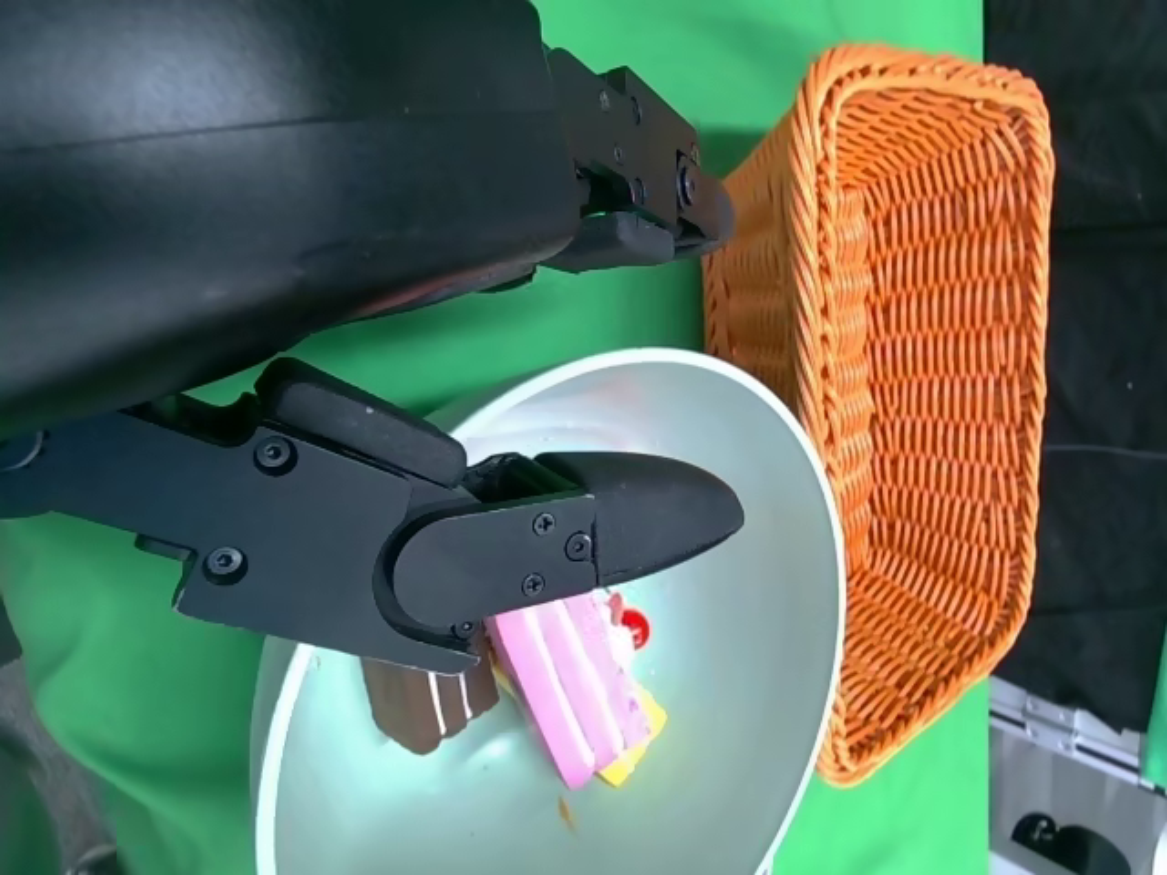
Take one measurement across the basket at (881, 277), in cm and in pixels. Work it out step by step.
Physical size ~ 28.8 cm
Edges: (856, 783), (885, 47)
Size in the image = sqrt((885 - 856)**2 + (783 - 47)**2) = 737 px
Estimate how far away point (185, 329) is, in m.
0.071
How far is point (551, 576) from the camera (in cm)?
13.0
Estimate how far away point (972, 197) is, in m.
0.350
